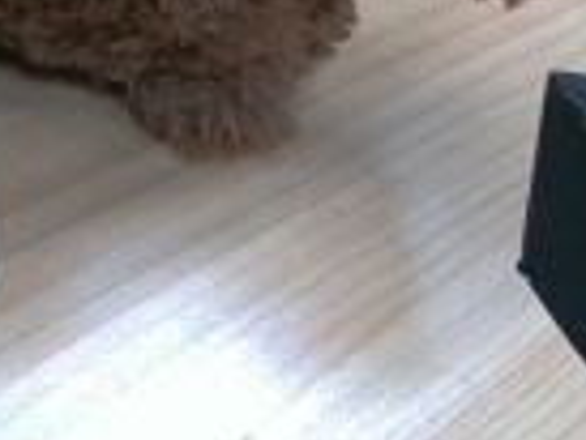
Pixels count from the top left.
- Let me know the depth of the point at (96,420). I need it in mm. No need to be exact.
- I'd say 188 mm.
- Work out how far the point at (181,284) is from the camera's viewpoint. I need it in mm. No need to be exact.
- Roughly 215 mm from the viewpoint.
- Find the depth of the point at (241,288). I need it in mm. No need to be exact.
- It's 219 mm away.
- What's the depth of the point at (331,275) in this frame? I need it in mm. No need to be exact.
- 229 mm or so.
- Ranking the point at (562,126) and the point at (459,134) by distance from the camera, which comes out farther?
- The point at (459,134) is the farther one.
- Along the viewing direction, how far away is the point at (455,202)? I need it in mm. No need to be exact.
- 256 mm, roughly.
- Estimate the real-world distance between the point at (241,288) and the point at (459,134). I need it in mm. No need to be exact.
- Close to 91 mm.
